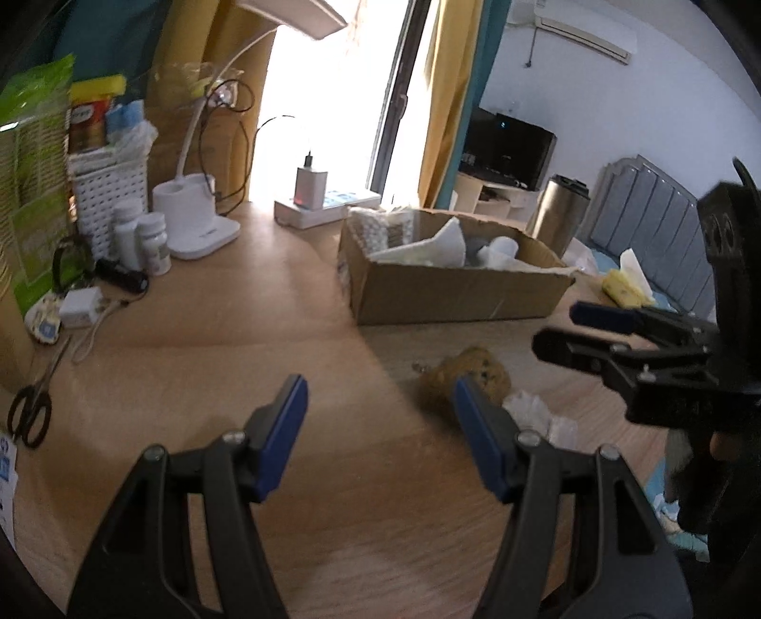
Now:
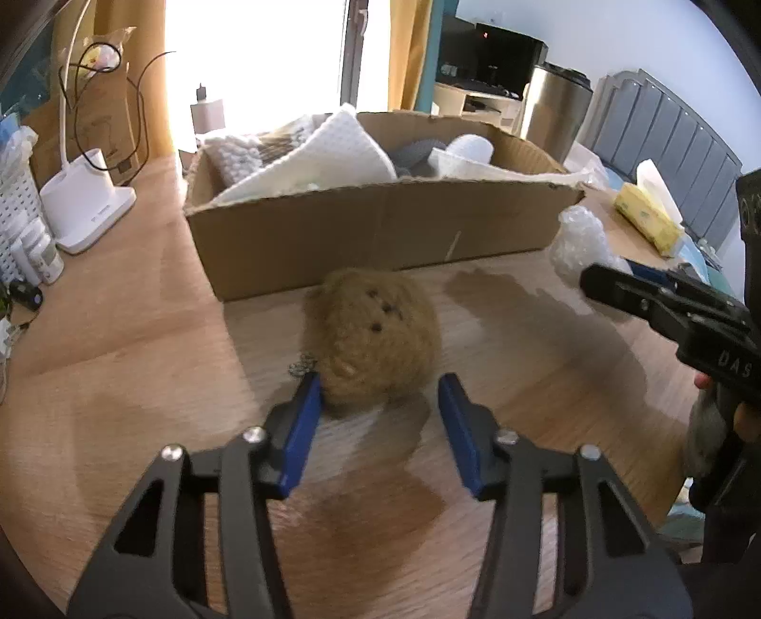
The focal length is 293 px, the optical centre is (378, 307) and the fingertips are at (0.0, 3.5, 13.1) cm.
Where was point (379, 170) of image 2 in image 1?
[459, 258]
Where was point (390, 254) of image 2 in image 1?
[462, 311]
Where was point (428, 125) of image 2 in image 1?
[477, 227]
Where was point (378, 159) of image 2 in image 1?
[462, 253]
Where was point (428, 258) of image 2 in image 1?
[481, 316]
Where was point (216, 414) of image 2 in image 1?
[366, 391]
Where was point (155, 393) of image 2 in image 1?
[309, 377]
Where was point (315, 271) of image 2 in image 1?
[421, 314]
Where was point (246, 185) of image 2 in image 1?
[390, 253]
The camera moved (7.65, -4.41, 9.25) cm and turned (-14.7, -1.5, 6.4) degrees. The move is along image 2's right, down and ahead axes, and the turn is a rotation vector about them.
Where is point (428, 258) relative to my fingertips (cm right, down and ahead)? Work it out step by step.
Same point in image 1: (481, 316)
Lens distortion: too large to triangulate
Depth ≈ 17.7 cm
Right of the camera = (x - centre x) × depth / focal length = (428 - 378) × 17.7 / 293 = 3.0 cm
Down from the camera = (y - centre y) × depth / focal length = (258 - 307) × 17.7 / 293 = -3.0 cm
Offset = (right, down, depth) - fingertips = (3.0, -3.0, 17.7) - (0.0, 3.5, 13.1) = (3.0, -6.5, 4.6) cm
Between the fingers? no
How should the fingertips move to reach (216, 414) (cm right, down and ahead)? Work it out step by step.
Same point in image 1: (366, 391)
Lens distortion: too large to triangulate
Depth ≈ 11.4 cm
Right of the camera ≈ -7.5 cm
Down from the camera ≈ 5.0 cm
Offset = (right, down, depth) - fingertips = (-7.5, 5.0, 11.4) - (0.0, 3.5, 13.1) = (-7.5, 1.5, -1.7) cm
Between the fingers? no
